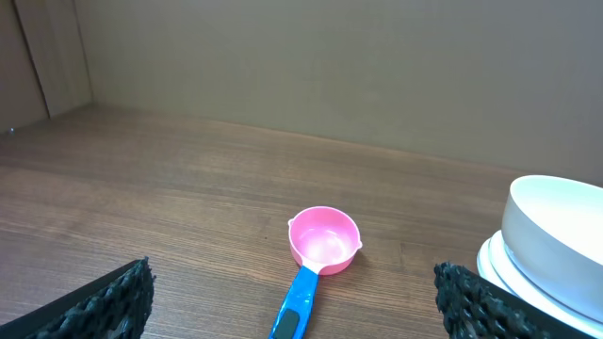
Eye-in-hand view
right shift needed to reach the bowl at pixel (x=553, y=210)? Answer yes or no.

yes

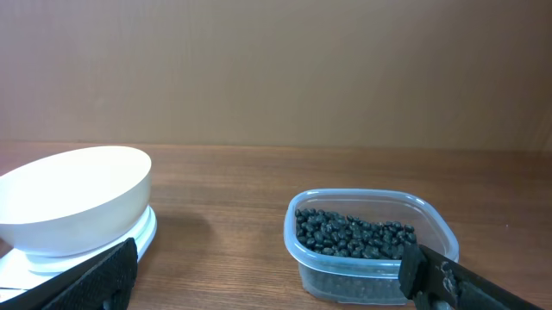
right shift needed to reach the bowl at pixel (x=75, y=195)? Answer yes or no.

no

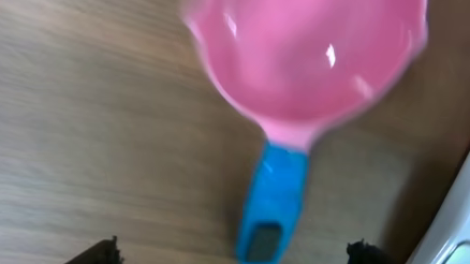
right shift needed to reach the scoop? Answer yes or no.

yes

